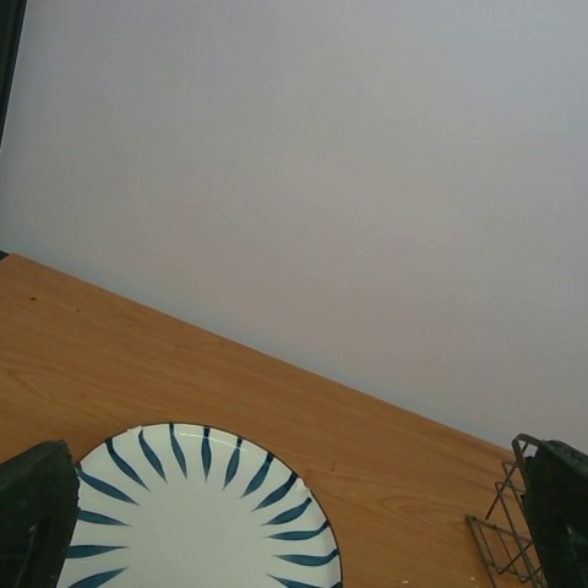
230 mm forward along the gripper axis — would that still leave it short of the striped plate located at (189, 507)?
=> no
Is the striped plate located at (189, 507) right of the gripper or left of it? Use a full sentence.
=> From the hand's current position, the striped plate located at (189, 507) is to the left.
